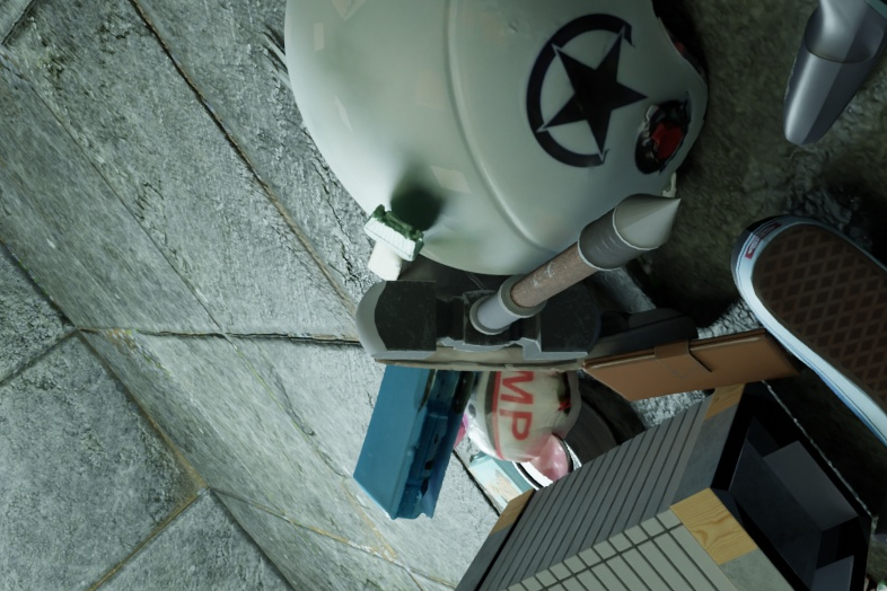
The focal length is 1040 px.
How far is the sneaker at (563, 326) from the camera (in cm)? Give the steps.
Opposite edges: (360, 301), (696, 338)
Actual size parallel to the image plane ≈ 24.1 cm
Size in pixels = √((696 - 360)² + (338 - 301)²) = 338 px
Depth = focal length × actual size / size in pixels = 1040 × 24.1 / 338 = 74.2 cm
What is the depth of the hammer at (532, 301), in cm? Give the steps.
Opposite edges: (356, 324), (678, 211)
Actual size parallel to the image plane ≈ 17.1 cm
Size in pixels = √((678 - 356)² + (324 - 211)²) = 341 px
Depth = focal length × actual size / size in pixels = 1040 × 17.1 / 341 = 52.2 cm
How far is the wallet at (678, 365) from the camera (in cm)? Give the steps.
Opposite edges: (599, 382), (784, 351)
Actual size parallel to the image plane ≈ 12.1 cm
Size in pixels = √((784 - 599)² + (382 - 351)²) = 188 px
Depth = focal length × actual size / size in pixels = 1040 × 12.1 / 188 = 66.9 cm
